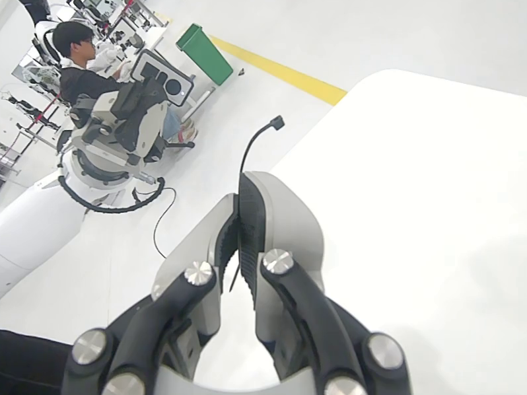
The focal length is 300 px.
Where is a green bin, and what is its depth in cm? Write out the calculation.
Position in the image: (193, 42)
Edge pixels: (185, 33), (228, 75)
Apparent size = √((228 − 185)² + (75 − 33)²) = 60 px
True size ≈ 48.5 cm
Depth = focal length × true size / apparent size = 300 × 48.5 / 60 = 242.5 cm
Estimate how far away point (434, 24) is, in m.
1.39
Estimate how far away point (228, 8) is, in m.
3.65
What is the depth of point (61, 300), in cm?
255.3
